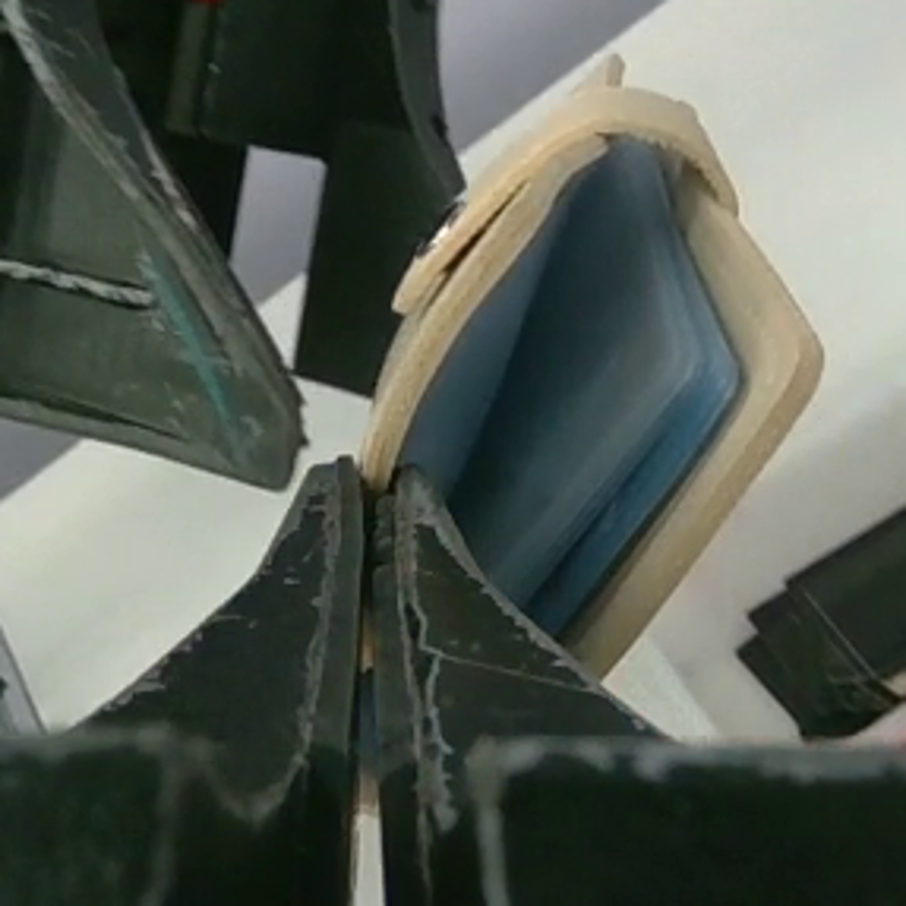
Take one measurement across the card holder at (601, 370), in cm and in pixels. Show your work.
Actual size ≈ 4.1 cm
Edge pixels: (436, 236), (752, 473)
Size in pixels = √((752 − 436)² + (473 − 236)²) = 395 px
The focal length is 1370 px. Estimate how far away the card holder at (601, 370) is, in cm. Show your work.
Distance from the camera = focal length × actual size / size in pixels = 1370 × 4.1 / 395 = 14.2 cm
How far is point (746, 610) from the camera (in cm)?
54.9
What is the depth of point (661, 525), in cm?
14.3
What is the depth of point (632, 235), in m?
0.151
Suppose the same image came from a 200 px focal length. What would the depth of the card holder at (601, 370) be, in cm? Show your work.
Distance from the camera = focal length × actual size / size in pixels = 200 × 4.1 / 395 = 2.1 cm
